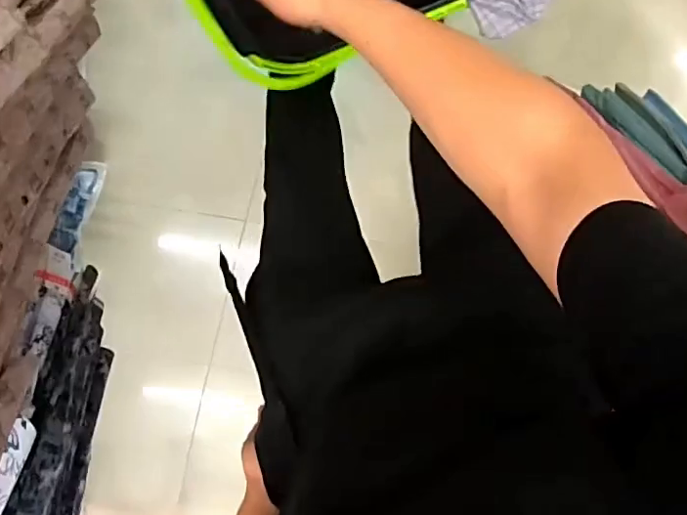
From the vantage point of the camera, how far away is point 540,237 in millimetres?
359

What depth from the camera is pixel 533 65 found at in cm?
130.4

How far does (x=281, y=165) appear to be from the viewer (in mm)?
899

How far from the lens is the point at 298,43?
742 mm

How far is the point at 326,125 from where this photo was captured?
3.312 ft

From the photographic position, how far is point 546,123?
368 mm

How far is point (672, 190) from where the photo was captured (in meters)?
0.65

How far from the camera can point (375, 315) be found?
639 millimetres

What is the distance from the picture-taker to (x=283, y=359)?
63.6 centimetres
